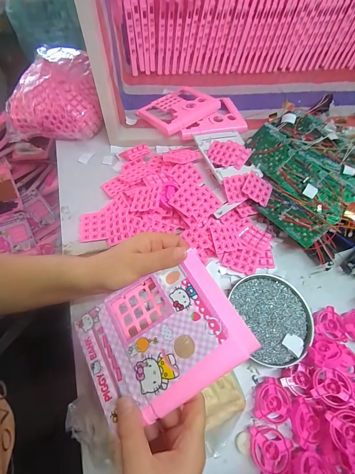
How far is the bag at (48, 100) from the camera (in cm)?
54.7
